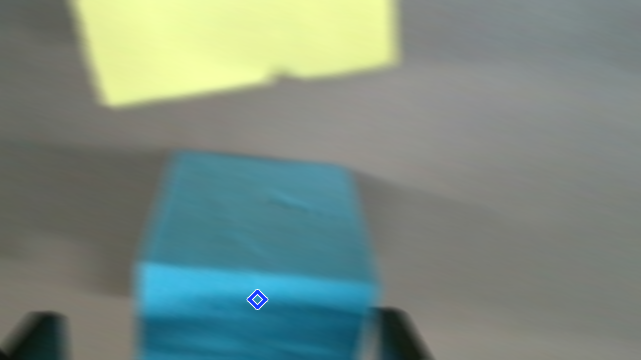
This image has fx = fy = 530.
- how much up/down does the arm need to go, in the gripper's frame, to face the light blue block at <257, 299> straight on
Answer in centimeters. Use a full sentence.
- On the wrist cam picture, the light blue block at <257, 299> is away from where the fingers aim, vertically, by 1.9cm up.
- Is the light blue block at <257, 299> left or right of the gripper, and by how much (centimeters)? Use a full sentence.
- Centering the tool tip on the light blue block at <257, 299> calls for a sideways translation of 1.1cm to the right.
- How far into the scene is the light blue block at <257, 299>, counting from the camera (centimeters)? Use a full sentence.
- In this image, the depth of the light blue block at <257, 299> is roughly 13.4cm.
